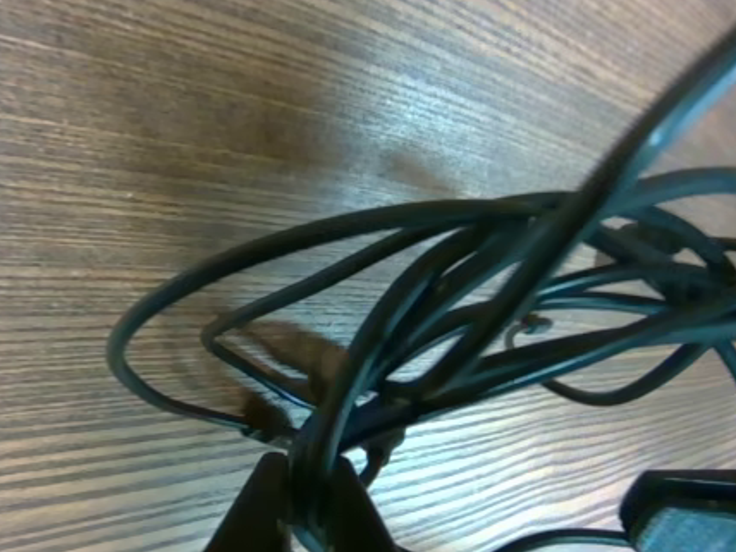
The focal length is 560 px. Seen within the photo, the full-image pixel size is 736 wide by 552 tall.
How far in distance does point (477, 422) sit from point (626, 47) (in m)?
0.169

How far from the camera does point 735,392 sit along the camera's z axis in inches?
19.69

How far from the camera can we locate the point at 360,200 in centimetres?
17.4

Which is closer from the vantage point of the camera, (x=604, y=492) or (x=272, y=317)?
(x=272, y=317)

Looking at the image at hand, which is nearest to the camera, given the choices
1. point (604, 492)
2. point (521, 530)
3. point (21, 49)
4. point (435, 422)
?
point (21, 49)

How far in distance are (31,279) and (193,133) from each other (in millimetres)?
51

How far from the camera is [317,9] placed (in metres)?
0.143

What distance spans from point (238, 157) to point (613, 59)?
6.39 inches

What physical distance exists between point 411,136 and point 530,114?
5.6 centimetres

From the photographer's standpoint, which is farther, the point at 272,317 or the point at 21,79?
the point at 272,317

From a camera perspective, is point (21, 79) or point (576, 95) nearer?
point (21, 79)

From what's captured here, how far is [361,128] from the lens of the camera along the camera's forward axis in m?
0.165

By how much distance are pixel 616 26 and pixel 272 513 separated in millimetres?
223

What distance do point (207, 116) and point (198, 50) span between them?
0.015 m

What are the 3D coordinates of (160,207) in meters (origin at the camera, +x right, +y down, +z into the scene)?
(-0.052, -0.017, 0.135)

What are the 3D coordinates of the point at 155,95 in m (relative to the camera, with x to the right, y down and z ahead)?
(-0.049, -0.042, 0.125)

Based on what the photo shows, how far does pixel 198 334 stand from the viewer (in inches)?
6.06

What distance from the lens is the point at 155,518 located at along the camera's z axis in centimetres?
16.8

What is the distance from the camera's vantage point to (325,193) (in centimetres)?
16.5

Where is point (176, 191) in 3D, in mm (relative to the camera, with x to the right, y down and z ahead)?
(-48, -21, 136)

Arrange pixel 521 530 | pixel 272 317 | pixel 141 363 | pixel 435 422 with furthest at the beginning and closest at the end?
pixel 521 530 > pixel 435 422 > pixel 272 317 > pixel 141 363

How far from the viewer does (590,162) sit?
0.243 m

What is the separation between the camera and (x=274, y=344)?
17.3cm
